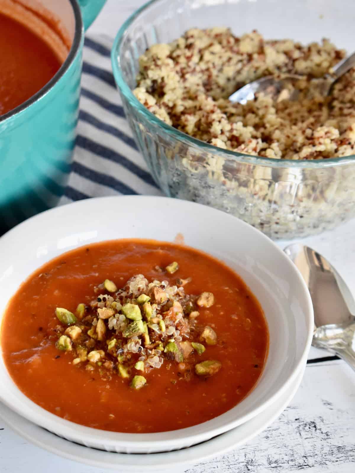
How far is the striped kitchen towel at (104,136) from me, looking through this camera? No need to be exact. 705 millimetres
